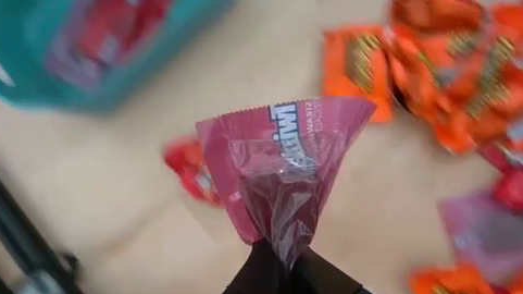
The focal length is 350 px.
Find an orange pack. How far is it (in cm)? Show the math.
Location: (356, 64)
Edge pixels: (324, 74), (387, 74)
Size in pixels = 387 - 324 = 63 px
Actual size ≈ 4.6 cm
Distance from the camera = focal length · actual size / size in pixels = 350 · 4.6 / 63 = 25.6 cm
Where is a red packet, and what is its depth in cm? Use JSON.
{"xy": [275, 203], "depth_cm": 9.4}
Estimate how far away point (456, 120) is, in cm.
24.9
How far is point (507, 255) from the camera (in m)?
0.258
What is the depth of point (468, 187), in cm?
26.6
